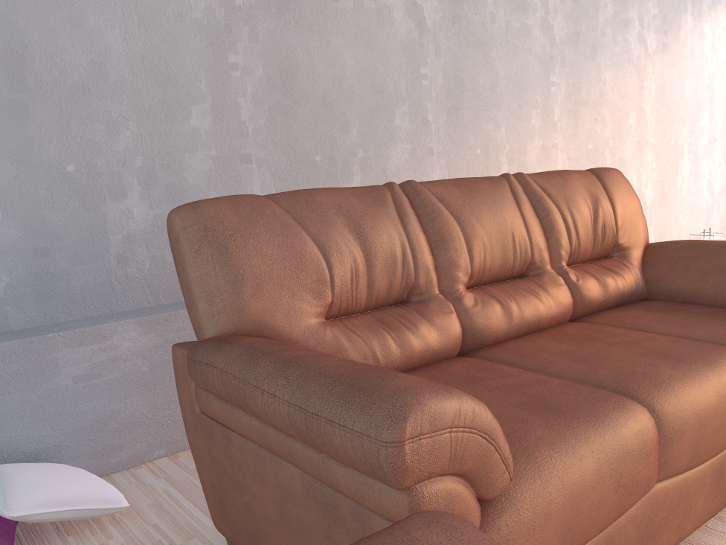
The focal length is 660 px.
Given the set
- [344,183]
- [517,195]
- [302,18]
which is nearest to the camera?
[517,195]

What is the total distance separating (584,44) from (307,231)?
10.0 feet

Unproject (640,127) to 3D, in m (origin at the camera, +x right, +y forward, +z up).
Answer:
(1.92, 4.57, 1.00)

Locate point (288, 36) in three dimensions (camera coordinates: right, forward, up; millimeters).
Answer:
(-314, 2802, 1002)

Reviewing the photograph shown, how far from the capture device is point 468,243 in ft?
6.84

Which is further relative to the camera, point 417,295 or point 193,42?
point 193,42

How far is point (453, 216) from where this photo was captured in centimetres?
210

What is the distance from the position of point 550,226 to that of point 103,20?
1.75 m

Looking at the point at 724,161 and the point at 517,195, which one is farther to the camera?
the point at 724,161

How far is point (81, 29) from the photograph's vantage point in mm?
2294

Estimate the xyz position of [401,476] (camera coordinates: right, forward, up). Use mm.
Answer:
(59, 1008, -311)

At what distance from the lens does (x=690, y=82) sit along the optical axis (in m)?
4.94

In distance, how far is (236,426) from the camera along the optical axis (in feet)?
4.77

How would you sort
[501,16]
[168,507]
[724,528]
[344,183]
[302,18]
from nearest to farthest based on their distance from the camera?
[724,528], [168,507], [302,18], [344,183], [501,16]

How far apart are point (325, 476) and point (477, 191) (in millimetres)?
1300

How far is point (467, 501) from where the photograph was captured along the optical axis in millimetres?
1110

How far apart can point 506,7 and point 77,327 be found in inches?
109

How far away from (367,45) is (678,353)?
1970mm

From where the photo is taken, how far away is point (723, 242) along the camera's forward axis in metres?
2.57

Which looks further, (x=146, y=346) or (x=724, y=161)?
(x=724, y=161)

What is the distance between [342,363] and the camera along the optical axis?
4.06ft

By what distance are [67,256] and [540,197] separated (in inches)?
67.2

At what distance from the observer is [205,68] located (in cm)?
259
